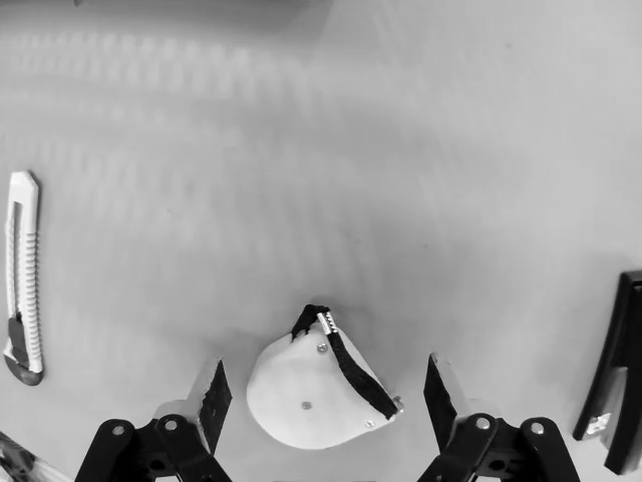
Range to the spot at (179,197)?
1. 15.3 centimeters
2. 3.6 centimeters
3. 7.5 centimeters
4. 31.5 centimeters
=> 1
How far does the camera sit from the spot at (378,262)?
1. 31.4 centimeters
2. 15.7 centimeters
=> 2
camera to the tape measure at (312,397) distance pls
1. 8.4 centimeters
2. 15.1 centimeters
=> 2
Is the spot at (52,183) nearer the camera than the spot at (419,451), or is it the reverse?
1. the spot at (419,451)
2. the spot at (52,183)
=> 2
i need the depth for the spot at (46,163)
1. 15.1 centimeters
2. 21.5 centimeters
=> 1
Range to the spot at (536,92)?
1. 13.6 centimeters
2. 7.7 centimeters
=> 1
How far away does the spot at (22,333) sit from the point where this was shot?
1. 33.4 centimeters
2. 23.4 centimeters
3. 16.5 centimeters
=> 3
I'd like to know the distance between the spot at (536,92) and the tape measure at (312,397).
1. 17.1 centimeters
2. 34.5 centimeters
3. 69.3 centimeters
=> 1
